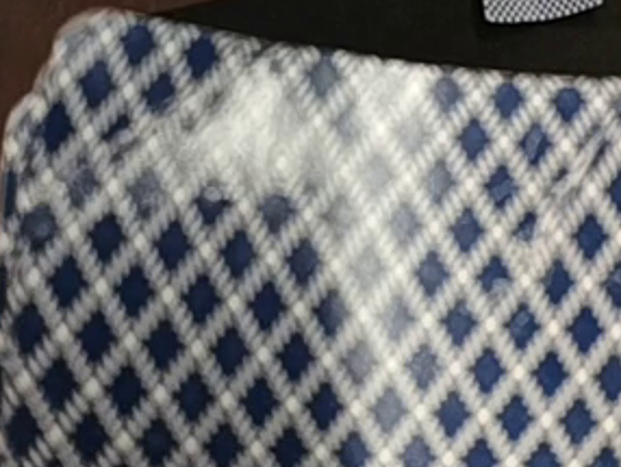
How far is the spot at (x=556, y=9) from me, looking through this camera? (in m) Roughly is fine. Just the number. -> 0.33
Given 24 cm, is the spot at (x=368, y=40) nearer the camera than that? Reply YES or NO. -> NO
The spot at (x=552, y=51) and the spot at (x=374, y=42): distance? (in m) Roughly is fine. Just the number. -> 0.10
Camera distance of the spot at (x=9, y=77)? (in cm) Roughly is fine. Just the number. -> 52
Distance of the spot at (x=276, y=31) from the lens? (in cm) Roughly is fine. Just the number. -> 41
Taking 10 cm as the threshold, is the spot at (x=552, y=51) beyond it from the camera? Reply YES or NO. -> YES
